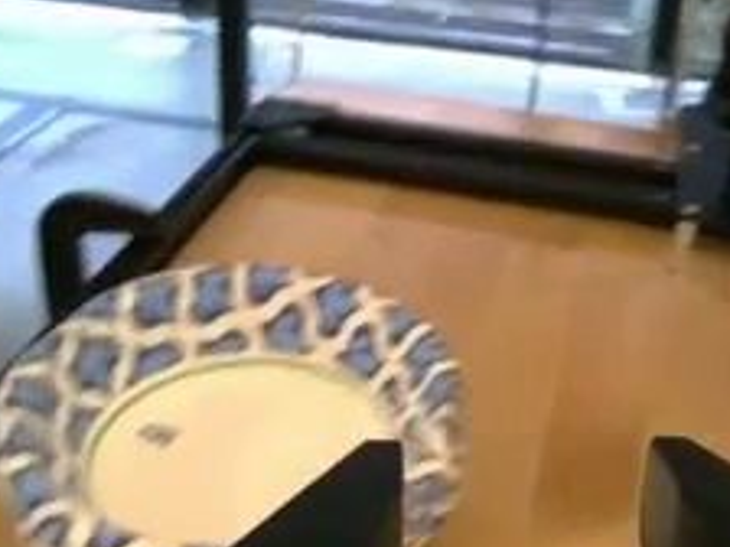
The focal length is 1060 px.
Input: What's the distance from my viewpoint to the point at (314,27) in metres?
Output: 3.38 metres.
Input: So how much further back is the point at (174,96) than the point at (246,53), then in metres?
Output: 0.78 metres.
Input: distance camera the point at (571,249)
In metres, please.
Output: 0.69 metres.
Input: Range to the point at (171,284) in metres?
Output: 0.49 metres.
